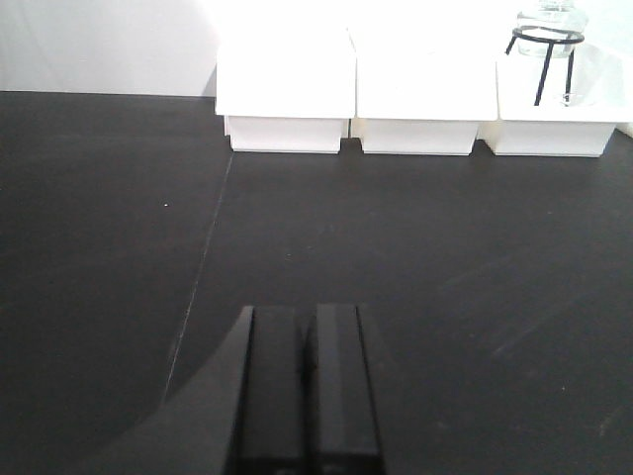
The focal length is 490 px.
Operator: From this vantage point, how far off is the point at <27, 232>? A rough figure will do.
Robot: Somewhere near 0.42 meters.
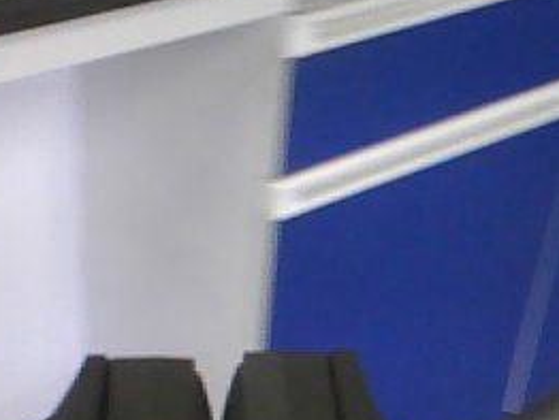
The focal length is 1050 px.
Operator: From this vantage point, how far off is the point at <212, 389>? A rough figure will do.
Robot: Somewhere near 1.02 meters.
